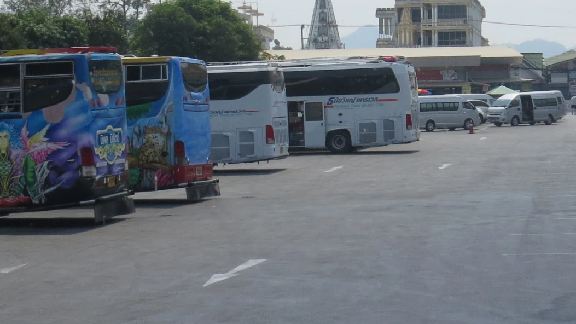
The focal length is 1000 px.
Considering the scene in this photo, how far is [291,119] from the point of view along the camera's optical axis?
126ft

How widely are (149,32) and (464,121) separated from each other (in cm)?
1989

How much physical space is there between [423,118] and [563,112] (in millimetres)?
12825

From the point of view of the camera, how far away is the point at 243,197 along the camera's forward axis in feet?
71.5

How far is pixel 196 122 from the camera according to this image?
22164 millimetres

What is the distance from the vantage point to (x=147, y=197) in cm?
2331

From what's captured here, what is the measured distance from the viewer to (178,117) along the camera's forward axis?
21.4 metres

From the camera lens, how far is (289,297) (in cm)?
1018

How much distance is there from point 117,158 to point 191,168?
3.61 meters

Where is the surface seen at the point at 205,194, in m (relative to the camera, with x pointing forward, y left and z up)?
(22.08, 1.76, -0.67)

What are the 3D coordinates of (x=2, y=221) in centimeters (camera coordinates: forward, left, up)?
(1883, 514, -105)

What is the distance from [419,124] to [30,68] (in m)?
35.4

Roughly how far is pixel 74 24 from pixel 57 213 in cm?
1563

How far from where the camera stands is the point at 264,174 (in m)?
28.6

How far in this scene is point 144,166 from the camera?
68.6ft

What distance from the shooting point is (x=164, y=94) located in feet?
69.8

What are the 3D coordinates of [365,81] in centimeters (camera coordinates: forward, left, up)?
(3690, -287, 300)
